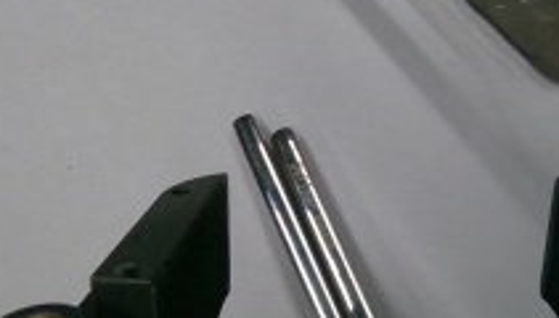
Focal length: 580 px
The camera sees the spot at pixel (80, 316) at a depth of 0.066 m.
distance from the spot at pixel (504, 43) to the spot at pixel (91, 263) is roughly 0.131 m
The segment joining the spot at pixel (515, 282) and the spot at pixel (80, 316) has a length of 0.102 m.
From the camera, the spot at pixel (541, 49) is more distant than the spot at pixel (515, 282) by 0.023 m.
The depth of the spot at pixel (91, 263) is 0.152 m.
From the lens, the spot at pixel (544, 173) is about 0.144 m away.
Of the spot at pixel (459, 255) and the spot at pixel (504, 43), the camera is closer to the spot at pixel (459, 255).
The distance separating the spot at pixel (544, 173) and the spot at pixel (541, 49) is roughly 0.036 m.
